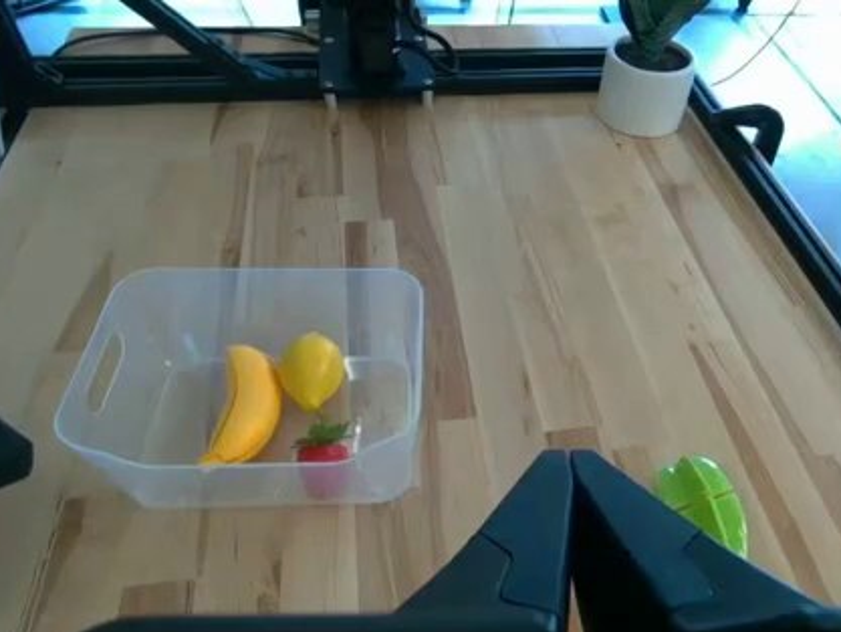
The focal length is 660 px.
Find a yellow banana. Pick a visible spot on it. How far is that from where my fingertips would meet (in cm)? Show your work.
Where the fingertips would meet: pixel (571, 478), depth ≈ 10.9 cm
Yellow banana: pixel (251, 410), depth ≈ 42.2 cm
Ahead = object depth - fingertip depth = 42.2 - 10.9 = 31.3 cm
Right of the fingertips ≈ -17.6 cm
Down from the fingertips ≈ 1.0 cm
Total distance = √(ahead² + right² + down²) = √(31.3² + (-17.6)² + 1.0²) = 35.9 cm
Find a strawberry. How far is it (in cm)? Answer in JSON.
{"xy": [323, 447], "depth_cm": 42.6}
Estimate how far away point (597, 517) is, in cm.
8.3
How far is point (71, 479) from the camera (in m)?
0.41
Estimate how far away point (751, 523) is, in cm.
43.3
